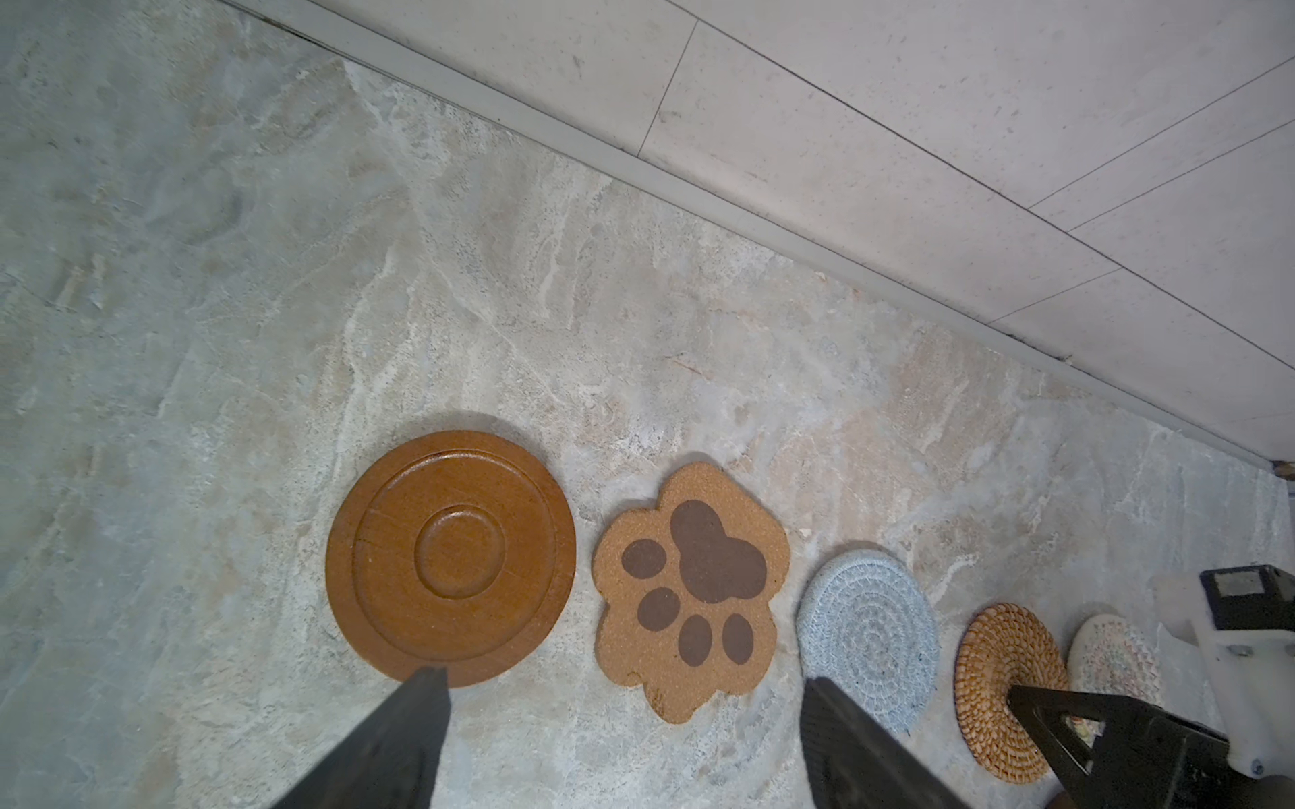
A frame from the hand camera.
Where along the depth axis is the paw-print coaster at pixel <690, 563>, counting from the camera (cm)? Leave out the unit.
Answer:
25.2
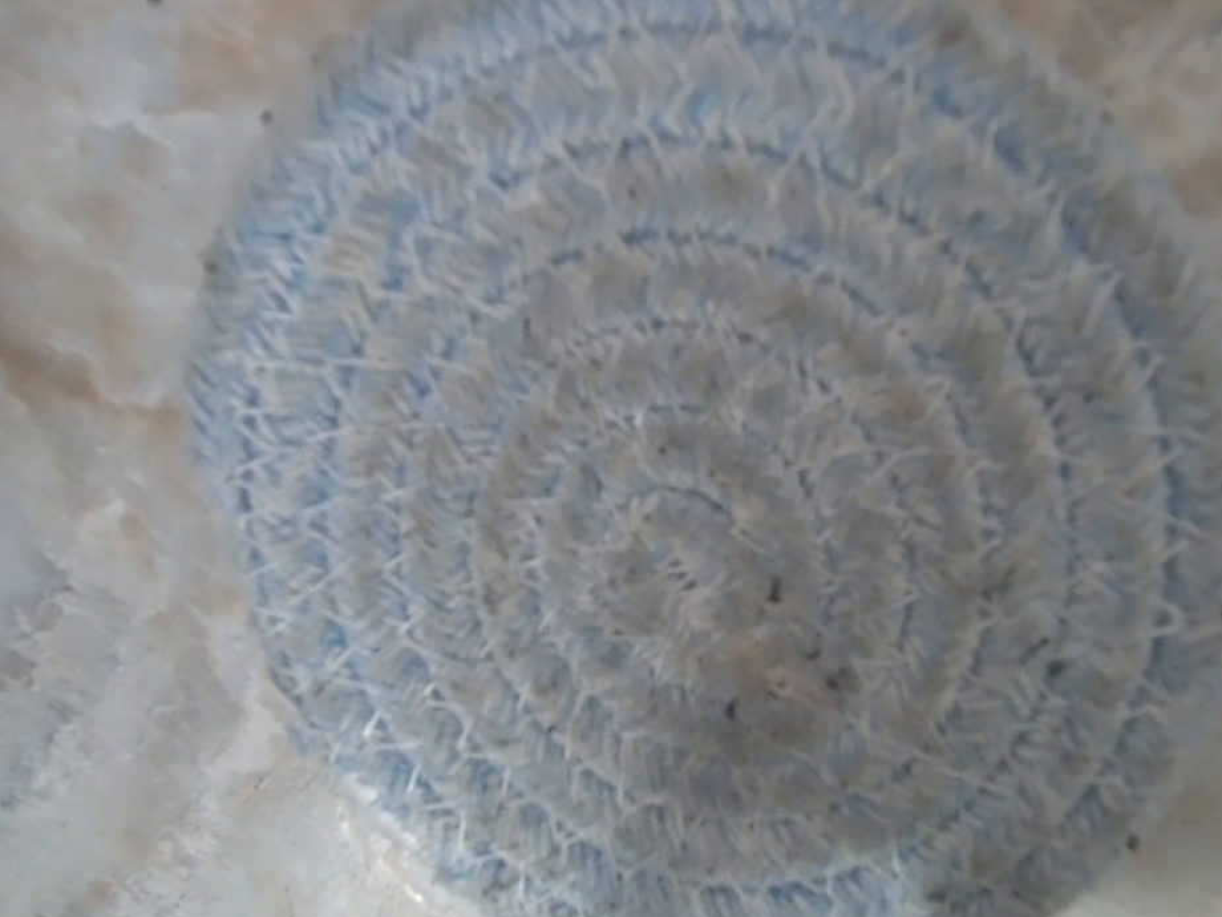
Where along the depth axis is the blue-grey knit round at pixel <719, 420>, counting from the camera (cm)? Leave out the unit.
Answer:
9.6
